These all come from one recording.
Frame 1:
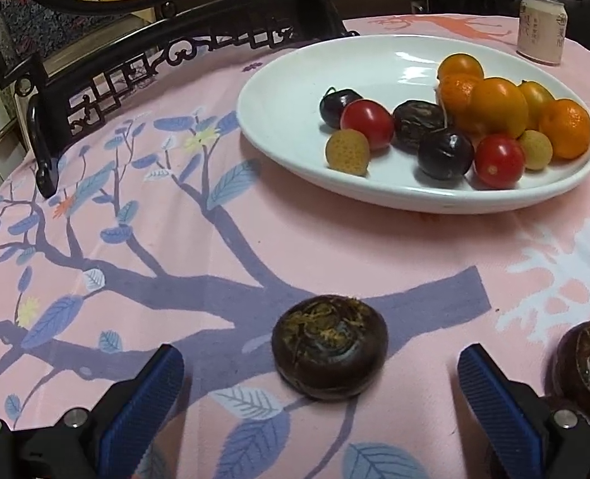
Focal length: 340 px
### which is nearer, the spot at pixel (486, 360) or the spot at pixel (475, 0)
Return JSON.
{"result": "spot at pixel (486, 360)"}

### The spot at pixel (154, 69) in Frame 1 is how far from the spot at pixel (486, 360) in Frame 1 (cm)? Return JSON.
{"result_cm": 40.4}

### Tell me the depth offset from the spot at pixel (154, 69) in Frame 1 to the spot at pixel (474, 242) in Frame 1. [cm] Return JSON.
{"result_cm": -18.5}

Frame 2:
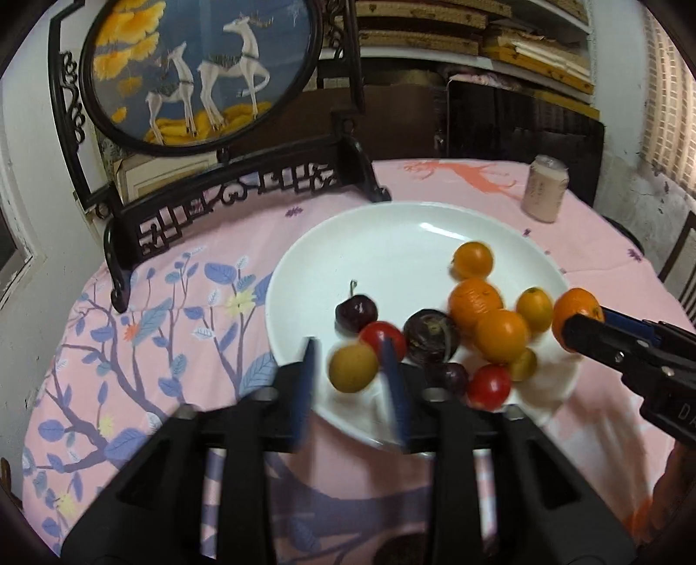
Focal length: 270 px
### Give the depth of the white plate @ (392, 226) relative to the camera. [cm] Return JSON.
{"result_cm": 28.1}

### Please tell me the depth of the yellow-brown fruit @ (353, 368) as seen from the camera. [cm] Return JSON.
{"result_cm": 11.2}

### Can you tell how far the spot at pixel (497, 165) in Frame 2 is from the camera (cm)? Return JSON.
{"result_cm": 49.0}

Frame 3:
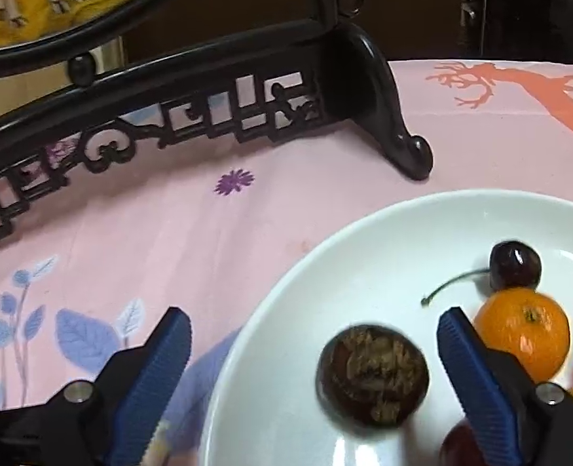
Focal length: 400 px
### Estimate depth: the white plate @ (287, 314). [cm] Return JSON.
{"result_cm": 15.8}

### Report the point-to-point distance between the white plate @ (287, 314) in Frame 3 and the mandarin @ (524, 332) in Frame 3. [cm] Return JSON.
{"result_cm": 9.4}

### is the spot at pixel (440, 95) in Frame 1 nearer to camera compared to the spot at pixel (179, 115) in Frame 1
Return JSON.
{"result": true}

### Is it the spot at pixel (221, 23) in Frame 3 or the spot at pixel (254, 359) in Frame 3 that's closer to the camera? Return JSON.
{"result": "spot at pixel (254, 359) in Frame 3"}

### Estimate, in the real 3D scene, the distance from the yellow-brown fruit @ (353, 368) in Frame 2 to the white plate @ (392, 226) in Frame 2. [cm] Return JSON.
{"result_cm": 19.9}

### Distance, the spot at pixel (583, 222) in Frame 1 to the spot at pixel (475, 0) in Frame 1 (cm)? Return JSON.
{"result_cm": 247.9}

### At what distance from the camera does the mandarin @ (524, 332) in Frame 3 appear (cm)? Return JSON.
{"result_cm": 13.1}

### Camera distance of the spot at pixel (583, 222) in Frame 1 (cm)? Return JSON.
{"result_cm": 14.5}

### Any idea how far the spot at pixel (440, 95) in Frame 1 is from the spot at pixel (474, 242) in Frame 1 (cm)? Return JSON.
{"result_cm": 10.4}

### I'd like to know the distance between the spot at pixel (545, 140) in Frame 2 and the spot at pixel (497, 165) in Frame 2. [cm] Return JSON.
{"result_cm": 110.1}

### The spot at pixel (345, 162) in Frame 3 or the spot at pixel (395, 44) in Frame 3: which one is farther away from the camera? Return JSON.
{"result": "spot at pixel (395, 44) in Frame 3"}

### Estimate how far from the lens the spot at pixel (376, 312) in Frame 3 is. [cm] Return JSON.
{"result_cm": 17.7}

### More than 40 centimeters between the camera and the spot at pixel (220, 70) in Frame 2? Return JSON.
{"result": false}

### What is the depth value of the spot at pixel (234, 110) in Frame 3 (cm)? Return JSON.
{"result_cm": 25.9}

